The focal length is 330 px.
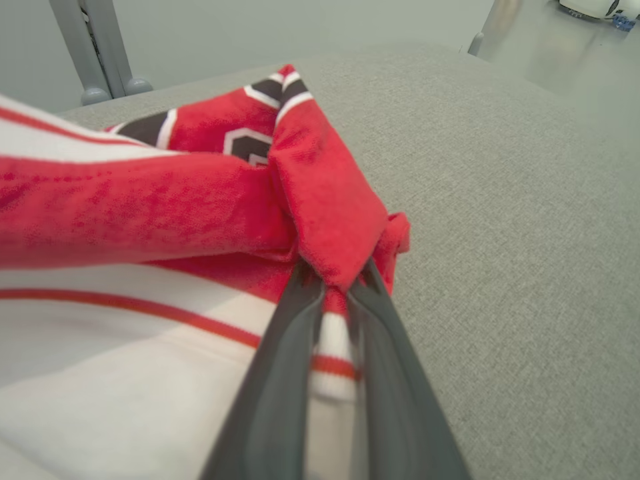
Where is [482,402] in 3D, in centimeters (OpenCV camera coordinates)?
(7.4, 7.4, 14.8)

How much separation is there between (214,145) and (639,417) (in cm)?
24.2

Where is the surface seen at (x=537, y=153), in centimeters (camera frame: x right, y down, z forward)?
(19.8, -7.9, 28.9)

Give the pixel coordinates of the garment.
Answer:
(93, 199)

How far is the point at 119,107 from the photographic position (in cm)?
26.3

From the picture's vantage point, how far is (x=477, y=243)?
207 mm

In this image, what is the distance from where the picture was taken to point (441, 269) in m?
0.189

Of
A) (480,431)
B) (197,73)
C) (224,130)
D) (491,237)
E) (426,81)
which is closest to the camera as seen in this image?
(224,130)

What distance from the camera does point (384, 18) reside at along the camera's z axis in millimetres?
732

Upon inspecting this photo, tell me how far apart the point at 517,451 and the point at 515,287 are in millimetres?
88

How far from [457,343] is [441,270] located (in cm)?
4.3

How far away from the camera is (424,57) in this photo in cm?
41.3

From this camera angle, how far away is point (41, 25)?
38.9cm

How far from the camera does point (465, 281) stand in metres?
0.187

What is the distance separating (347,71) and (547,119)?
8.84 inches

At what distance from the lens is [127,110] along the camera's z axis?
0.252 meters

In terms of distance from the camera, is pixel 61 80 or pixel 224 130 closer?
pixel 224 130

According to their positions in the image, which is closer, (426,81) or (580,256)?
(580,256)
